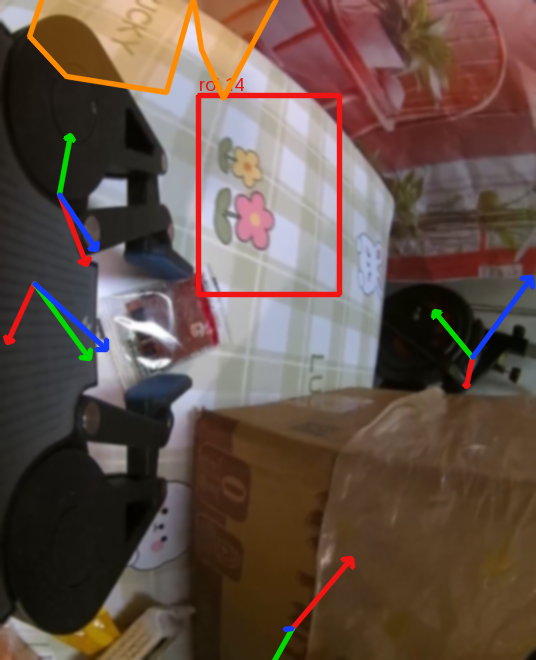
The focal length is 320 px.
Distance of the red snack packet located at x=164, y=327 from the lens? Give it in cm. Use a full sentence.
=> The estimated depth of the red snack packet located at x=164, y=327 from the camera is 15.7 centimetres.
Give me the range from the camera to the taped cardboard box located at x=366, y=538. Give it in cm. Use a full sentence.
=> The camera is separated from the taped cardboard box located at x=366, y=538 by 9.2 centimetres.
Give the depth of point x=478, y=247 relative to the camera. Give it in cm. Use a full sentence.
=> Point x=478, y=247 lies at roughly 76.1 centimetres from the camera.
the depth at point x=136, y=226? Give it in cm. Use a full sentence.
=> The camera is separated from point x=136, y=226 by 7.6 centimetres.
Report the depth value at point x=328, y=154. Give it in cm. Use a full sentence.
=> From the look of it, point x=328, y=154 is 29.1 centimetres from the camera.
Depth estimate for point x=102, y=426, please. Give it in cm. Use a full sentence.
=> The distance from the camera to point x=102, y=426 is 6.2 centimetres.
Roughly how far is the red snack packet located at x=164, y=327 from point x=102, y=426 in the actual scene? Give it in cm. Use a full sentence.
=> The Euclidean distance from the red snack packet located at x=164, y=327 to point x=102, y=426 measures 9.9 centimetres.
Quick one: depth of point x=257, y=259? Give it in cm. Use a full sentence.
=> Point x=257, y=259 has a depth from the camera of 21.6 centimetres.
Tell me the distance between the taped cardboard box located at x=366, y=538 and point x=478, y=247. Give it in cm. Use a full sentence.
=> The distance of the taped cardboard box located at x=366, y=538 from point x=478, y=247 is about 94.4 centimetres.
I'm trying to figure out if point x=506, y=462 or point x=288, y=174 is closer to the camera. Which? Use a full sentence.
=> Depth-wise, of point x=506, y=462 and point x=288, y=174, the nearer is point x=506, y=462.
